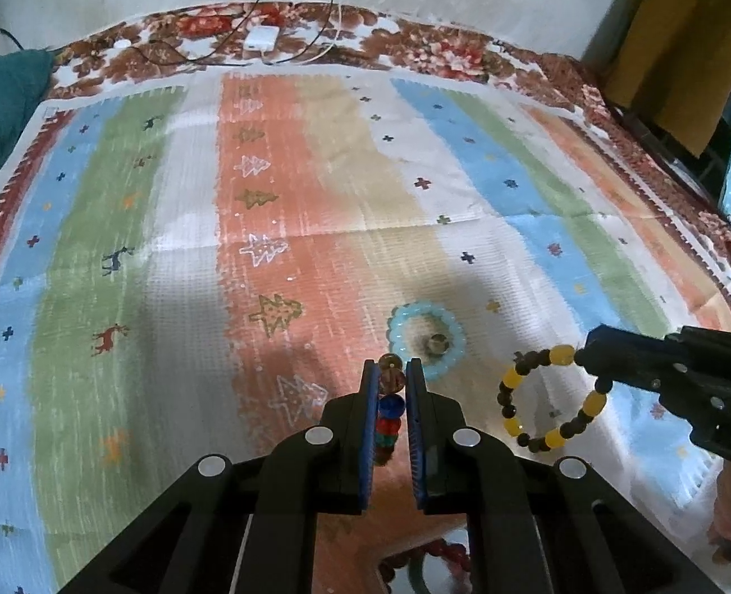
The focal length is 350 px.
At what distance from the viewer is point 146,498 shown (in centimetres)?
16.0

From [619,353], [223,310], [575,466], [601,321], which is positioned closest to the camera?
[575,466]

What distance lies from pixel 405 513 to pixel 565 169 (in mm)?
619

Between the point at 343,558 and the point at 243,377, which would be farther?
the point at 243,377

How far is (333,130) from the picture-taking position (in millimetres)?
435

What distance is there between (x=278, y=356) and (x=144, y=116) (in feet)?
1.430

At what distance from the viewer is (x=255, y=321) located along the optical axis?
0.257 m

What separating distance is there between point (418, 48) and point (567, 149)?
17.60 inches

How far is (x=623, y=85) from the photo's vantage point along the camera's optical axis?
0.777 m

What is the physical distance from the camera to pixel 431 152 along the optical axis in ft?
1.470

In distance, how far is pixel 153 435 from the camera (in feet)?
0.614

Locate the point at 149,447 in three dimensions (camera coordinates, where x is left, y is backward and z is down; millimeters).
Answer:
(146, -182, 100)

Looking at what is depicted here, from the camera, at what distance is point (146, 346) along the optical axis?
0.221 metres

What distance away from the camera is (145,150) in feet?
1.134

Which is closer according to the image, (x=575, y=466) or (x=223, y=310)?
(x=575, y=466)

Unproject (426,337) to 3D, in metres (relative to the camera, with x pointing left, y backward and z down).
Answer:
(-0.050, -0.277, 0.033)

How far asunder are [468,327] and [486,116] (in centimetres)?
50.6
